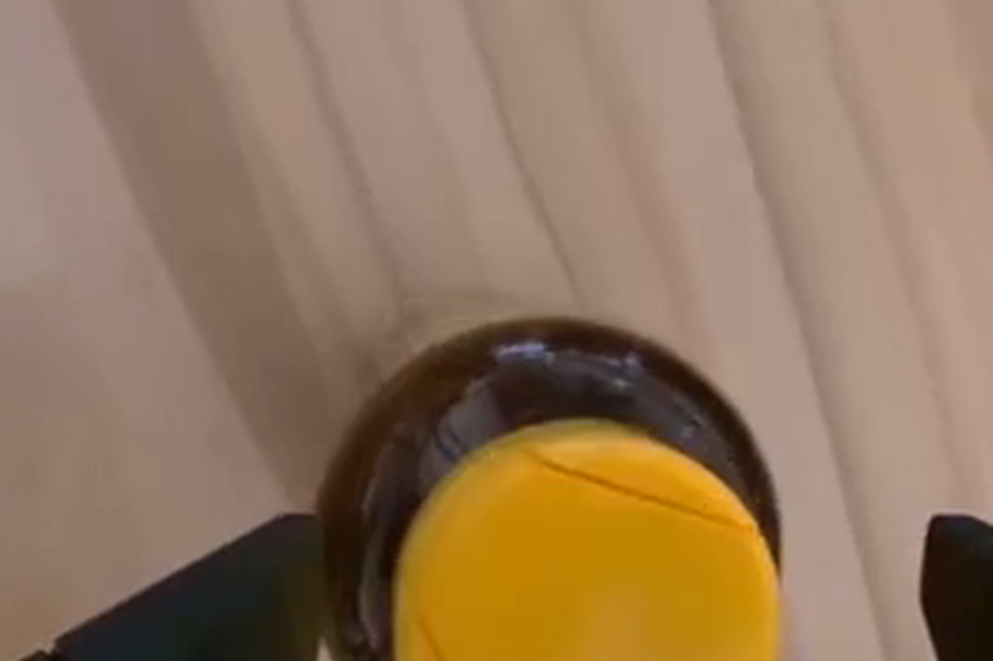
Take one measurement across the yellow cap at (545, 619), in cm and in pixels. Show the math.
Physical size: about 4.6 cm
Opposite edges: (396, 619), (777, 619)
Apparent size = 777 - 396 = 381 px
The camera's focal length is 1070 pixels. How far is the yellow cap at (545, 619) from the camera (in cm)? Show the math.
Distance = focal length * physical size / apparent size = 1070 * 4.6 / 381 = 12.9 cm
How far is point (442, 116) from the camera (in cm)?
25.0
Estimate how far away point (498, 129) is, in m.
0.252
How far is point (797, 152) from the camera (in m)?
0.263
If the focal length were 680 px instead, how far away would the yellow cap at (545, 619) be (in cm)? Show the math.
Distance = focal length * physical size / apparent size = 680 * 4.6 / 381 = 8.2 cm
